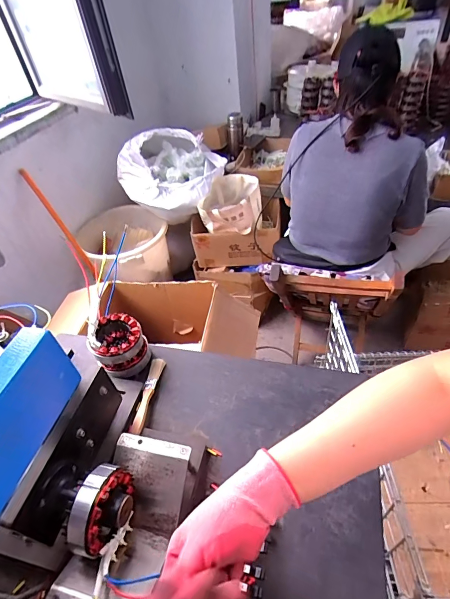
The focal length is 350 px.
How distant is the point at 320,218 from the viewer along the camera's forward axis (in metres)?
1.040

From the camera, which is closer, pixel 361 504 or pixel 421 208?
pixel 361 504

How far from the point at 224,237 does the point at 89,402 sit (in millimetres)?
1053

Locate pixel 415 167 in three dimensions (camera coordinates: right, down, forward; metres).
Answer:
(0.474, -0.329, 0.872)

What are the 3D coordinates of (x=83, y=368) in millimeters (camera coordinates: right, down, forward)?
(-262, 127, 649)

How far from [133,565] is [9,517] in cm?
13.9

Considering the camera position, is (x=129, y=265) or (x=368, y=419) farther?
(x=129, y=265)

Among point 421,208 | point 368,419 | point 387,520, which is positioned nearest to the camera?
point 368,419

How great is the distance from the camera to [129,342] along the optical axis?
57.6 centimetres

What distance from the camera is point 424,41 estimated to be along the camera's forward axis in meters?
1.463

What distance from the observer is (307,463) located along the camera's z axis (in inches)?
12.20

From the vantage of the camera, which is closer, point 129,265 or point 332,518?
point 332,518

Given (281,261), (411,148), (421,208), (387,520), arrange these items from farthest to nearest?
(281,261) → (421,208) → (411,148) → (387,520)

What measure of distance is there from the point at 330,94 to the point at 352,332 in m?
1.046

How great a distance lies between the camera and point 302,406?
0.536m

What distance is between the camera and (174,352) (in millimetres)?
635

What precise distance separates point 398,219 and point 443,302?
1.460 ft

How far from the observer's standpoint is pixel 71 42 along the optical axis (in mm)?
1063

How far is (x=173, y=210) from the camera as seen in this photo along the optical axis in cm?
138.5

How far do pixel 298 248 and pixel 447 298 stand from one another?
1.868 feet

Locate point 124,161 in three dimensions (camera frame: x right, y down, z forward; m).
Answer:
(-0.421, -0.577, 1.465)

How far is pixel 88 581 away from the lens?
0.360m

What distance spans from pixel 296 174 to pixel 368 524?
88.9 centimetres
